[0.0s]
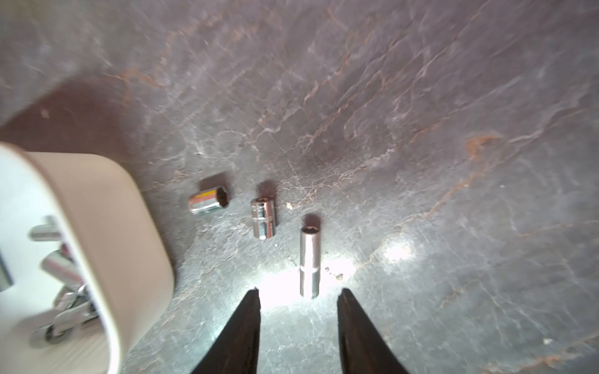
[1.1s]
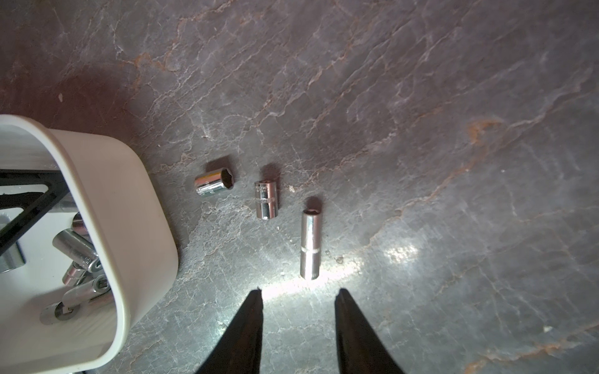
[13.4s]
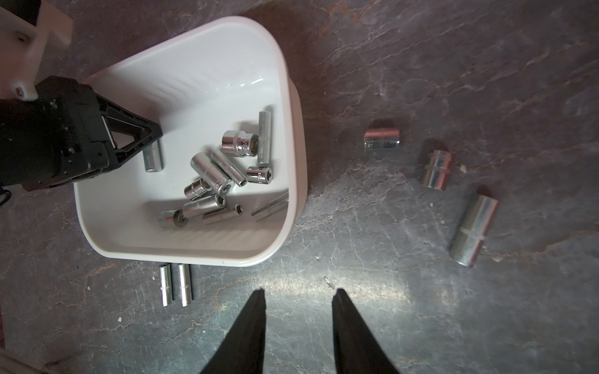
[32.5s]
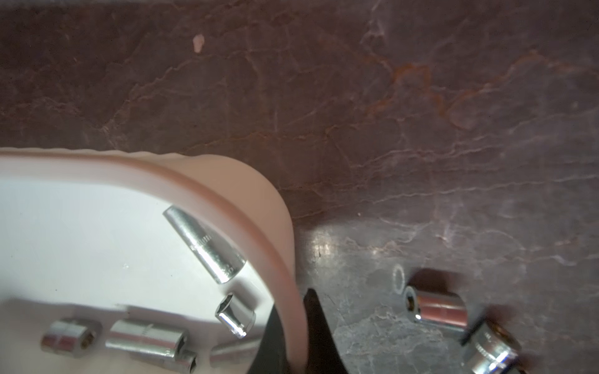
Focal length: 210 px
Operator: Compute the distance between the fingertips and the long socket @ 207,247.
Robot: About 5.3 centimetres.
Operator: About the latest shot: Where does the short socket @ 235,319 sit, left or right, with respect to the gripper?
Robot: Left.
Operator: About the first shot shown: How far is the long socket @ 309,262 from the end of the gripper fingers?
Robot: About 5.6 centimetres.
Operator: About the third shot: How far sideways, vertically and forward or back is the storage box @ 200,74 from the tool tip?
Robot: 9.0 centimetres to the left, 8.5 centimetres up, 15.4 centimetres forward.
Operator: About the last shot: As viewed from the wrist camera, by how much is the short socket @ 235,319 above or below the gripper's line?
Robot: 3.6 centimetres down.
